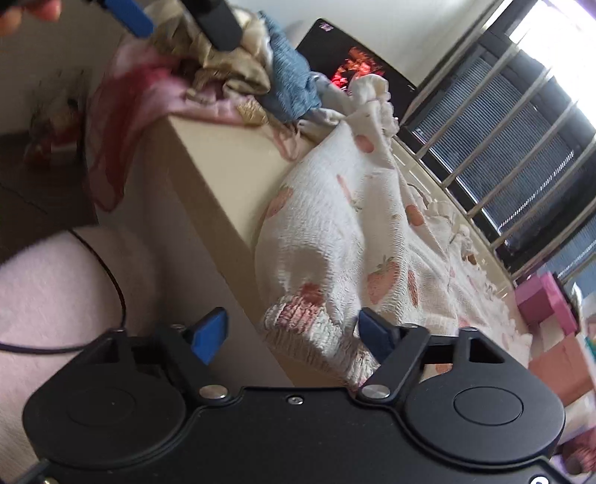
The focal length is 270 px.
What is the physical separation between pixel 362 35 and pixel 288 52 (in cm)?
40.6

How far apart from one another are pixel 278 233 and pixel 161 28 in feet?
1.149

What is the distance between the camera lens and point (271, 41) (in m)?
0.316

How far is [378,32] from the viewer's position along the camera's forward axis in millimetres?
572

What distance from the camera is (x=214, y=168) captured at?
0.216 meters

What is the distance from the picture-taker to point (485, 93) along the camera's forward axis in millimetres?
651

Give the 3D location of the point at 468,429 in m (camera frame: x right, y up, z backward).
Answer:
(0.035, -0.037, -0.038)

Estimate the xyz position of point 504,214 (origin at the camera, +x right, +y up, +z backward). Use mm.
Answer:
(687, 98, -713)

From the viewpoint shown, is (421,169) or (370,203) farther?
(421,169)

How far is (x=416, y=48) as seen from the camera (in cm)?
69.3

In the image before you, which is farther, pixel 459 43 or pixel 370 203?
pixel 459 43

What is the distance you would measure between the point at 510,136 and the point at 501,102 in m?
0.118

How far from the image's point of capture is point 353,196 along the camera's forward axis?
0.895 ft

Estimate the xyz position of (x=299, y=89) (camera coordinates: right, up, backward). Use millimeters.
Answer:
(7, 201, -322)

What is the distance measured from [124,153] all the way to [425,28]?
0.925 m

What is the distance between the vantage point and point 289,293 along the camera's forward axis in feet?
0.513

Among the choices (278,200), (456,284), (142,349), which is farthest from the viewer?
(456,284)

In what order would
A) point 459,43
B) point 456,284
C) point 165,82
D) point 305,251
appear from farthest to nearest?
point 459,43 → point 456,284 → point 165,82 → point 305,251

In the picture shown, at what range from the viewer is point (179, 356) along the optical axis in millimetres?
69

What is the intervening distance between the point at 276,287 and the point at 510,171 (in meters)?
0.888

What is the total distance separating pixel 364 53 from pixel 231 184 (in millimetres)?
496

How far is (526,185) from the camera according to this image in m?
0.638

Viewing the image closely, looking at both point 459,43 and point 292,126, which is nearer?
point 292,126
